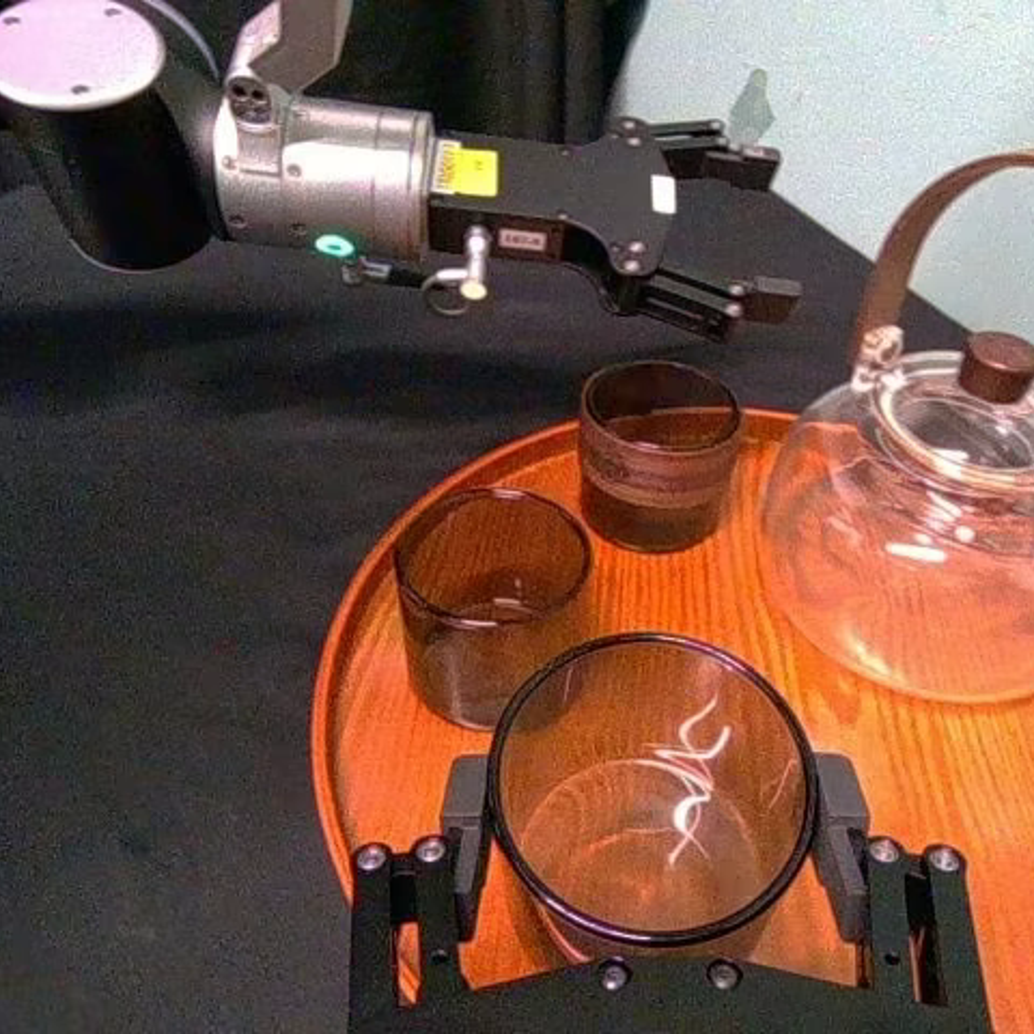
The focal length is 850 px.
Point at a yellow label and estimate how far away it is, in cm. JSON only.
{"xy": [466, 171], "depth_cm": 33.3}
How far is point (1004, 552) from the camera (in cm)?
28.6
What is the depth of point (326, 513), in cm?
38.6
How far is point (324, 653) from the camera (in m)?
0.304
